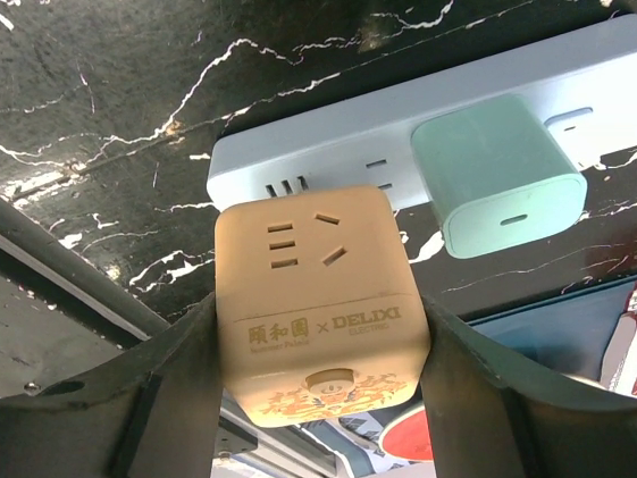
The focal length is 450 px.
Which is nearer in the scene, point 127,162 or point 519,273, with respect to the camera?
point 127,162

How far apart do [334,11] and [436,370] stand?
12.0 centimetres

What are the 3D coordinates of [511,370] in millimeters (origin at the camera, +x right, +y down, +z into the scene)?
(35, 24, 78)

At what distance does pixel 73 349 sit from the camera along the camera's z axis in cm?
29.7

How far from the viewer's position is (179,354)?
0.095 m

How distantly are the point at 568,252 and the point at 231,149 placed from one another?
8.48 inches

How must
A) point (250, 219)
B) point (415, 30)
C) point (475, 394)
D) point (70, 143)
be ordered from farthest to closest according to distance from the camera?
point (70, 143)
point (415, 30)
point (250, 219)
point (475, 394)

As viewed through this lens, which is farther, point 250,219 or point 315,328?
point 250,219

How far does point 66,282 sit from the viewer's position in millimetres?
264

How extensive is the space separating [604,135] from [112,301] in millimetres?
278

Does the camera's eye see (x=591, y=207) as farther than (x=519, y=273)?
No

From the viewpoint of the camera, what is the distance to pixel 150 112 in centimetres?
17.4

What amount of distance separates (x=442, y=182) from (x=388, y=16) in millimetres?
63

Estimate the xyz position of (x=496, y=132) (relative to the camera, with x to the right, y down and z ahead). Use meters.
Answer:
(0.057, -0.034, 0.141)

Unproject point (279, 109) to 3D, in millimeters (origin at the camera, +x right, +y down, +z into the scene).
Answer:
(-15, -51, 177)

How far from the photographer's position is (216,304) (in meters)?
0.126

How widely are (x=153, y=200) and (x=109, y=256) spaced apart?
0.165 ft

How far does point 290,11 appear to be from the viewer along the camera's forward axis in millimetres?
150

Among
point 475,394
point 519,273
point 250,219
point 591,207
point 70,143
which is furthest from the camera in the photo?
point 519,273

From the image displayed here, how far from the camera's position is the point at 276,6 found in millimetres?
148

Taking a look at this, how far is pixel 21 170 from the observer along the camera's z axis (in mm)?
189

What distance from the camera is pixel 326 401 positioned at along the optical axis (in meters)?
0.128

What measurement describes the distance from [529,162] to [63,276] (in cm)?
25.0
